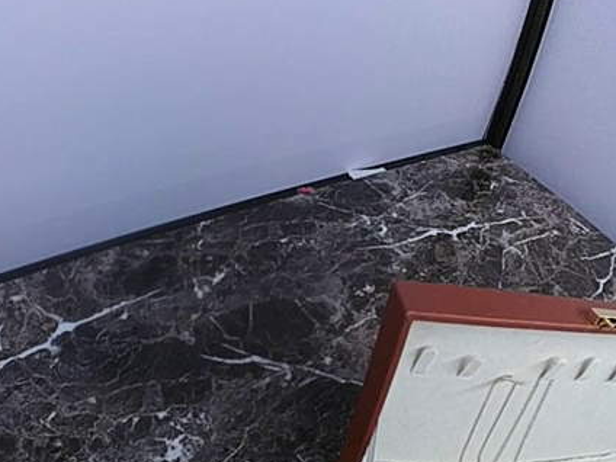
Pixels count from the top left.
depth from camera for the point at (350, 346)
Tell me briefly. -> It's 46 cm away.
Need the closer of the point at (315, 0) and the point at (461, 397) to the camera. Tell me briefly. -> The point at (461, 397) is the nearer one.
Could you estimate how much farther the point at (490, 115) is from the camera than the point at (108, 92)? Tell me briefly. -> Roughly 45 cm.
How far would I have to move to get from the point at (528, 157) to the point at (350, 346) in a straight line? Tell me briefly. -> Best guess: 62 cm.
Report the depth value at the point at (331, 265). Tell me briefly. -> It's roughly 54 cm from the lens.
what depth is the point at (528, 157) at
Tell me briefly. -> I'd estimate 88 cm.
